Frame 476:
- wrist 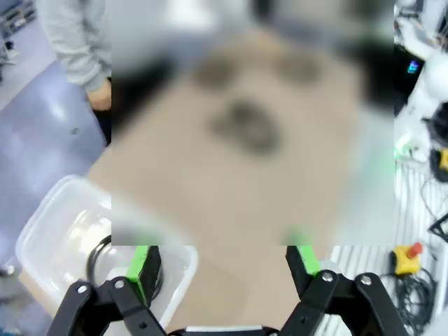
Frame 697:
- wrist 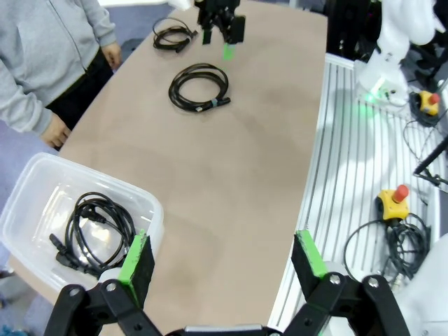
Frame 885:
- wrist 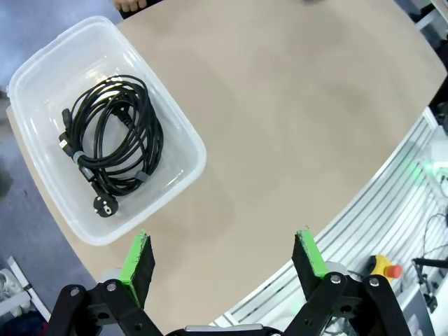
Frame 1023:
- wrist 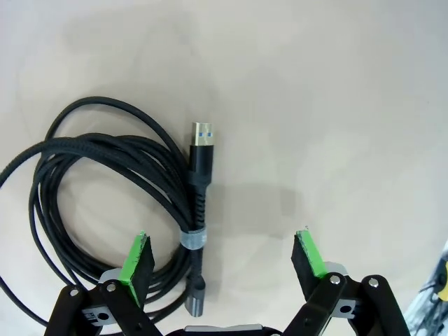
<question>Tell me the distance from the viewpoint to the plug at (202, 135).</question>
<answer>134 millimeters</answer>
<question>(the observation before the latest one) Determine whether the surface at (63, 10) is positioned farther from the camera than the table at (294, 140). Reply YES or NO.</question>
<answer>YES</answer>
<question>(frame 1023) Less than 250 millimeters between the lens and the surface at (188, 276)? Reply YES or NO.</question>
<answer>YES</answer>
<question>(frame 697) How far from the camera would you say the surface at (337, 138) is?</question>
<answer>728 millimeters</answer>
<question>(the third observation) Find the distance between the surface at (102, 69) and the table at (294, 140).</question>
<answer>394 millimeters</answer>
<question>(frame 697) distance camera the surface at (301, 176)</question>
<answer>513 millimeters</answer>
